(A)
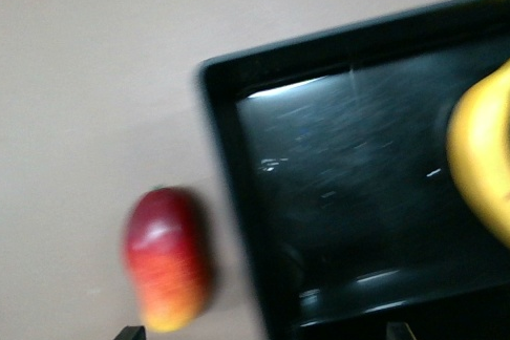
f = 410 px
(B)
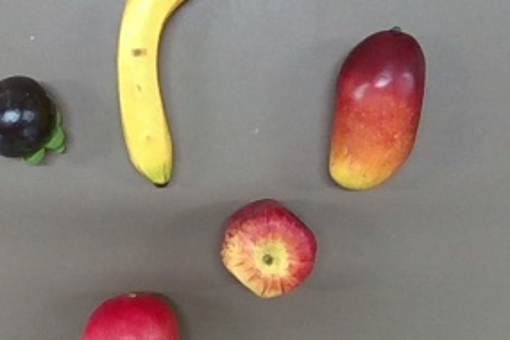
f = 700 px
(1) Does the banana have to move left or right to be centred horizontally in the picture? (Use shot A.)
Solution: left
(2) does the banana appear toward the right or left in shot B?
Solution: left
